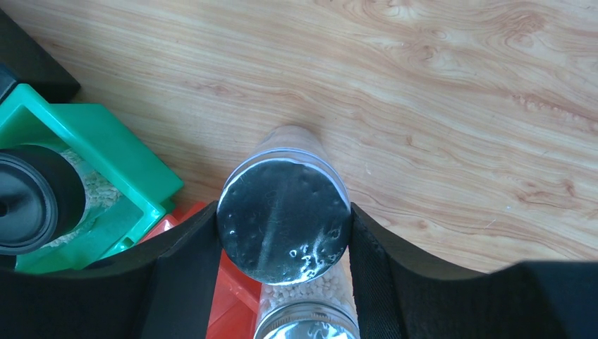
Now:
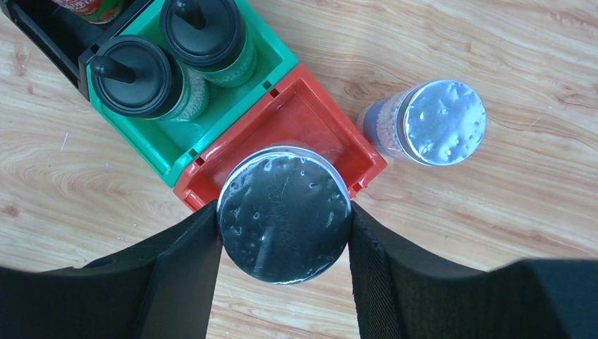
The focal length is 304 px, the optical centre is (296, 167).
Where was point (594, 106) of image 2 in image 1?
[562, 205]
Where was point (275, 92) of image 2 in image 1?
hidden
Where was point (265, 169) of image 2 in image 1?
moved
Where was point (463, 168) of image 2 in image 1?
hidden
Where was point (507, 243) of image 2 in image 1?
out of view
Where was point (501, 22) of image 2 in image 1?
[450, 109]
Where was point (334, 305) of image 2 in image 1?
out of view
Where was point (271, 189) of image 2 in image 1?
moved
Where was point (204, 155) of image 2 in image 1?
hidden
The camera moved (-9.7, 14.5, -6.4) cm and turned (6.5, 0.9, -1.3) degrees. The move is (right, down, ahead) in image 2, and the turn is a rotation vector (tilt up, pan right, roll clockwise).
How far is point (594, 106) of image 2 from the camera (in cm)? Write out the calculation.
Same point in image 1: (562, 205)
Lens distortion: small
With the camera's turn undone = (562, 205) rotated by (-6.5, -0.9, 1.3) degrees = (558, 246)
Disparity in y = 246 − 106 = 140 px
Pixels from centre = 246 − 167 = 79 px
Depth = (focal length × move down − pixels from centre × move ahead) / disparity = (304 × 14.5 − 79 × (-6.4)) / 140 = (4408 − (-505.6)) / 140 = 4913.6 / 140 = 35.1 cm
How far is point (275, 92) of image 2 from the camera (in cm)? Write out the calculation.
Same point in image 1: hidden, so can't triangulate
Depth by eye ≈ 27.1 cm
